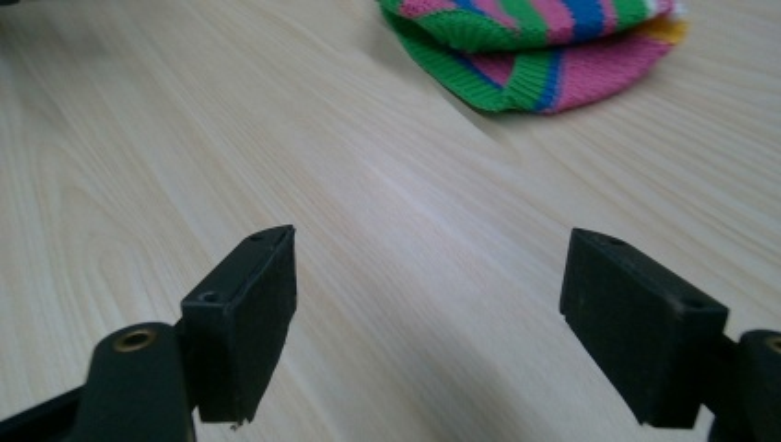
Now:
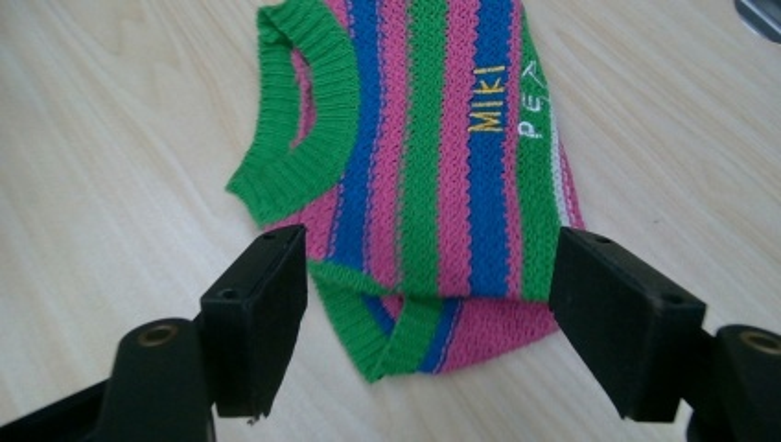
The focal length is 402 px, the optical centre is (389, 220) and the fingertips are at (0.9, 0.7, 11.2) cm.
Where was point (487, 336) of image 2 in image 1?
[589, 82]
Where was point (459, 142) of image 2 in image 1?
out of view
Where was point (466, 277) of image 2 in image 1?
[568, 15]
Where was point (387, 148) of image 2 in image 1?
out of view
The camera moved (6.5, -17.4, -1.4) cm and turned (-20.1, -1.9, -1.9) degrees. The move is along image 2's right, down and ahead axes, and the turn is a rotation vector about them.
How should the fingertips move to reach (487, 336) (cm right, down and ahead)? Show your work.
In image 1: (589, 82)
Lens distortion: small
Without the rotation = (589, 82) rotated by (20.1, 1.9, 1.9) degrees = (660, -102)
Parallax in y = -102 - 336 = -438 px
Pixels from centre = -102 - 220 = -322 px
Depth = (focal length × move down - pixels from centre × move ahead) / parallax = (402 × (-17.4) - (-322) × (-1.4)) / (-438) = (-6994.8 - 450.8) / (-438) = -7445.6 / (-438) = 17.0 cm
Right of the camera = (x - centre x) × depth / focal length = (487 - 389) × 17.0 / 402 = 4.1 cm
Down from the camera = (y - centre y) × depth / focal length = (336 - 220) × 17.0 / 402 = 4.9 cm
Offset = (right, down, depth) - fingertips = (4.1, 4.9, 17.0) - (0.9, 0.7, 11.2) = (3.2, 4.2, 5.8) cm
Is that point where the fingertips would close? no
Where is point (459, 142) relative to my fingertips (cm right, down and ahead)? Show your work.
In image 1: out of view, so can't triangulate
Estimated depth ≈ 17.8 cm
Right of the camera = (x - centre x) × depth / focal length = (459 - 389) × 17.8 / 402 = 3.1 cm
Down from the camera = (y - centre y) × depth / focal length = (142 - 220) × 17.8 / 402 = -3.5 cm
Offset = (right, down, depth) - fingertips = (3.1, -3.5, 17.8) - (0.9, 0.7, 11.2) = (2.2, -4.2, 6.6) cm
Is that point where the fingertips would close? no
